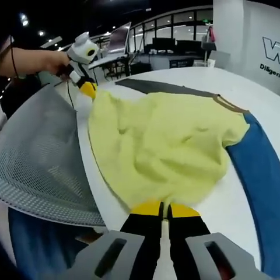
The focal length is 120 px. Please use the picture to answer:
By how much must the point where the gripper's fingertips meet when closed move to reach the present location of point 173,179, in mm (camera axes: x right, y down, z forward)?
(6, -14, 20)

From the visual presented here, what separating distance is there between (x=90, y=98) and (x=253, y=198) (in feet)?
1.98

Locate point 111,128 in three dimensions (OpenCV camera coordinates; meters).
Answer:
(-0.064, -0.024, 0.266)

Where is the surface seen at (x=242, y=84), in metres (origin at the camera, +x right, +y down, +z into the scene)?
(0.598, -0.360, 0.502)

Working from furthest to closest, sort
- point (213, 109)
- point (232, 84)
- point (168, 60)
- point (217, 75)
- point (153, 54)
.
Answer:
point (153, 54), point (168, 60), point (217, 75), point (232, 84), point (213, 109)

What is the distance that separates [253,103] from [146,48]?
2.84 metres

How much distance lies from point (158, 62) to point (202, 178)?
8.387 ft

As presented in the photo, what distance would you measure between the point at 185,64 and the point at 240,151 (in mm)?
2506

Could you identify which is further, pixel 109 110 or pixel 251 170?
pixel 109 110

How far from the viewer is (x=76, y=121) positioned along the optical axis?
364 mm

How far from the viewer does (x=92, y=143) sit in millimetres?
249

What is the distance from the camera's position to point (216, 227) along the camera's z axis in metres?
0.10

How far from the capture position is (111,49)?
0.76 m

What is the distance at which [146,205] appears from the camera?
95 mm

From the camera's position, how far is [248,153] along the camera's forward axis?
0.550 feet

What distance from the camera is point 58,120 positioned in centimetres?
27.5

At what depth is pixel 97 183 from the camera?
185 millimetres

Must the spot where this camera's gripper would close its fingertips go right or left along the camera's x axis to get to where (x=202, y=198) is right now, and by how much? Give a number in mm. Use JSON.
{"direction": "right", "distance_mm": 47}

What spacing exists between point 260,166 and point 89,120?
0.38 m

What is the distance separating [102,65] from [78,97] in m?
0.26

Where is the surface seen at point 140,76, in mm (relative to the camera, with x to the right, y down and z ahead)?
(-11, -349, 622)

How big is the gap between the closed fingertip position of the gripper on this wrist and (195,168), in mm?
52

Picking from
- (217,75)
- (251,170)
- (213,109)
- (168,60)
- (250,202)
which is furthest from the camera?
(168,60)

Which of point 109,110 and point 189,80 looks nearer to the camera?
point 109,110

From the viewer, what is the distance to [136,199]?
13.5cm

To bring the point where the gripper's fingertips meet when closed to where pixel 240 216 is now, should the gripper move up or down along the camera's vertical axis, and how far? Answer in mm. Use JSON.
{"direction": "down", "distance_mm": 43}

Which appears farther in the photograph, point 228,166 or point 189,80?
point 189,80
